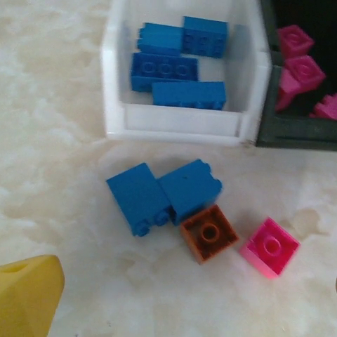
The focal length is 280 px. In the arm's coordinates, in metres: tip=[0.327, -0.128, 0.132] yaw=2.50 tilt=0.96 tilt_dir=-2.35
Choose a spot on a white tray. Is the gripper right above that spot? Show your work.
White tray: pixel (181, 125)
Going straight down, the gripper lands at: (168, 295)
Gap right in the image ≈ 0.000 m
Gap up in the image ≈ 0.121 m
Image right, in the arm's axes = (cos(yaw), sin(yaw)) = (cos(2.50), sin(2.50)) = (-0.801, 0.598)
Image up, in the arm's axes = (-sin(yaw), cos(yaw)) = (-0.598, -0.801)
Move = gap right × image right + gap up × image up = 0.000 × (-0.801, 0.598) + 0.121 × (-0.598, -0.801) = (-0.072, -0.097) m
New position = tip + move = (0.327, -0.128) + (-0.072, -0.097) = (0.255, -0.225) m
Length of the move = √((-0.072)² + (-0.097)²) = 0.121 m
Lined up (within 0.02 m)? 0.121 ≥ 0.02, so no
